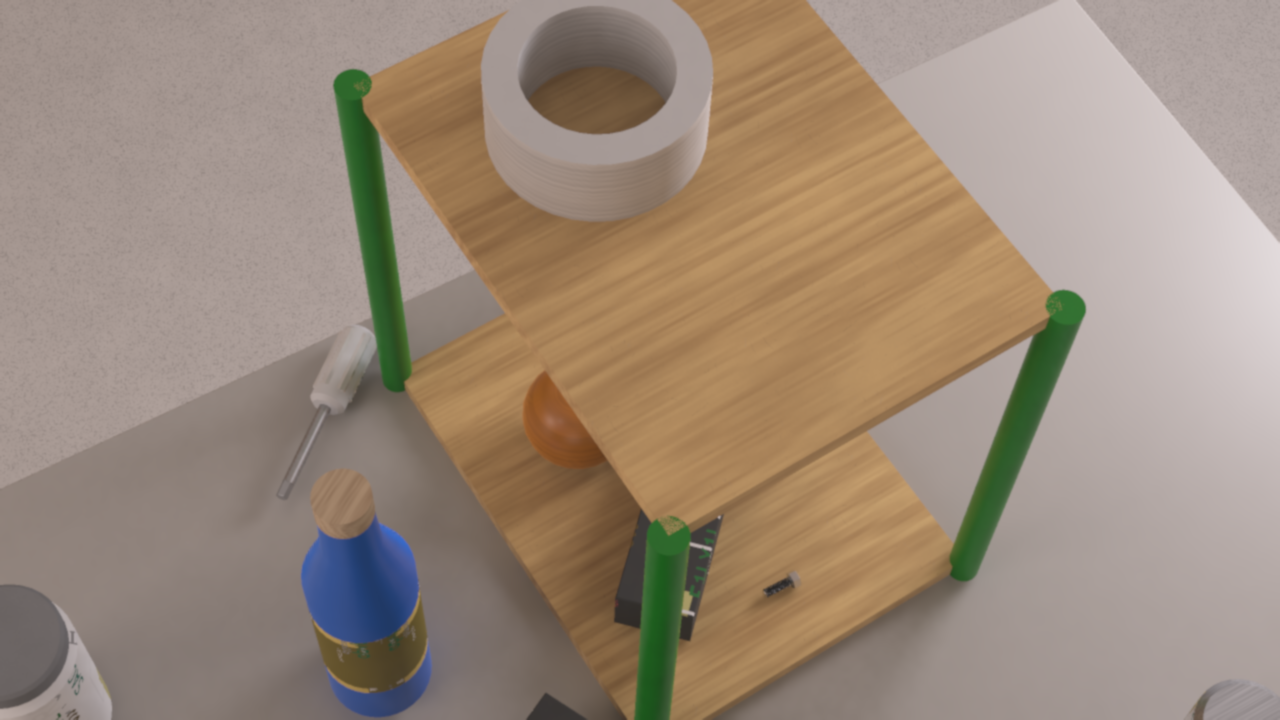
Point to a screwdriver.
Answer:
(333, 391)

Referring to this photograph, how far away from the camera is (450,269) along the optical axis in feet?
8.06

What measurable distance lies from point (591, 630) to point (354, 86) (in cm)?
36.1

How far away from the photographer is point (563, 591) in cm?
123.3

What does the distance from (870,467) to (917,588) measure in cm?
8.3

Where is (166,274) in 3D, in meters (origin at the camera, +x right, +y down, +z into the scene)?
(-0.552, -0.100, 2.444)

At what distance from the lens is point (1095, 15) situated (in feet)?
8.75

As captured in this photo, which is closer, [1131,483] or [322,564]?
[322,564]

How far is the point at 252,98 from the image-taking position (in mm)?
2570

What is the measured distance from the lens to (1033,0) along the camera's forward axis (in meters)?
2.68

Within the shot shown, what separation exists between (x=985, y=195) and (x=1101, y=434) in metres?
0.19

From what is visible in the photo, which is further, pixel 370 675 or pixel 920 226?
pixel 370 675

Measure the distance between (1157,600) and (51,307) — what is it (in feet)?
5.06

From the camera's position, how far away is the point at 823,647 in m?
1.22

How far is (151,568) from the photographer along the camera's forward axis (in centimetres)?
124.5

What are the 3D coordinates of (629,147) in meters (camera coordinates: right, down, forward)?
(-0.005, -0.099, 0.974)

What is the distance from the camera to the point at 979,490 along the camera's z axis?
1160 mm

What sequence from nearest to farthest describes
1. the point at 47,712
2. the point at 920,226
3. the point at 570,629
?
the point at 920,226 < the point at 47,712 < the point at 570,629

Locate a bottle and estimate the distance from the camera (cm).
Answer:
(364,601), 107.2 cm
